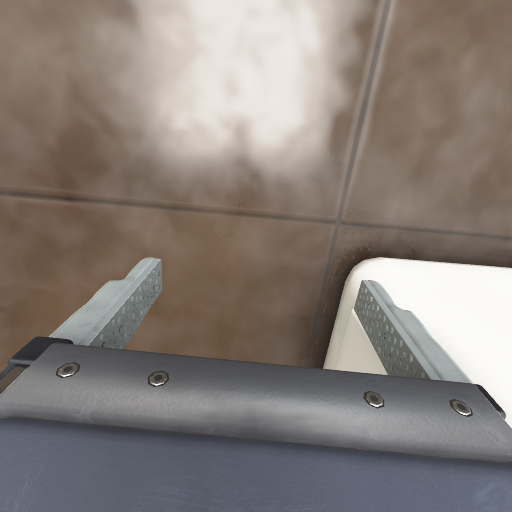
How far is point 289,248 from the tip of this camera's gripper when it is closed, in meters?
0.12

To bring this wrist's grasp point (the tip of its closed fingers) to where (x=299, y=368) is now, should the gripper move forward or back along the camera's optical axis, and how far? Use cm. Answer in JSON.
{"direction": "back", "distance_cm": 8.9}

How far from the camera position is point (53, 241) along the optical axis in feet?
0.84

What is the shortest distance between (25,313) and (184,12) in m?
0.30

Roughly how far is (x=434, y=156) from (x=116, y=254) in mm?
294

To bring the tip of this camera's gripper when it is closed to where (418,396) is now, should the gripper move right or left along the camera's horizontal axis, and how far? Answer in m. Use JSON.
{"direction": "right", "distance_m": 0.037}

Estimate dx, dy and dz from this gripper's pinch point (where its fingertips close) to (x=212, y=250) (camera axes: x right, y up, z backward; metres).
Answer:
(-0.043, 0.021, -0.106)

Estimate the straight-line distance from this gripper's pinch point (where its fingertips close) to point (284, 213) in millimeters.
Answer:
112

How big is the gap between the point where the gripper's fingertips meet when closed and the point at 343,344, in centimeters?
11.6

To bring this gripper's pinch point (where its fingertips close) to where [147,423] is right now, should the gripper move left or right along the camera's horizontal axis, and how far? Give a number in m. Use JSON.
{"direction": "left", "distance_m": 0.024}

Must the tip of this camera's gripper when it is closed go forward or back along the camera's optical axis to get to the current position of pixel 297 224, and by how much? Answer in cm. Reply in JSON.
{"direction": "forward", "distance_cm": 10.0}

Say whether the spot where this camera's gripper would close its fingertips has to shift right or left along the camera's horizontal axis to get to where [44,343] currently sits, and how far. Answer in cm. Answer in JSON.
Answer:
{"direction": "left", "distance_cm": 6.5}

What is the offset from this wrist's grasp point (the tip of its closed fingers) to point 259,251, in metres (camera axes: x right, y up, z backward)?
(0.001, 0.020, -0.109)

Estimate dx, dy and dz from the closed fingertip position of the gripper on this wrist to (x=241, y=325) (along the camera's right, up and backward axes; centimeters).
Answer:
(-1.8, -5.7, -14.1)

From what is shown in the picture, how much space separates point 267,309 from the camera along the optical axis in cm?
29.8

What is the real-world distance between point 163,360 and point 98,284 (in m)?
0.24

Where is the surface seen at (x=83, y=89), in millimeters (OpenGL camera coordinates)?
(-128, 124, -213)

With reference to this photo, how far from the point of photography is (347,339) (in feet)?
0.75

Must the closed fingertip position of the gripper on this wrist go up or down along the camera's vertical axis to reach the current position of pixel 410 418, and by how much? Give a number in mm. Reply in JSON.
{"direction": "down", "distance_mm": 20}

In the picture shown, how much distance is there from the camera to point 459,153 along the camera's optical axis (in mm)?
246
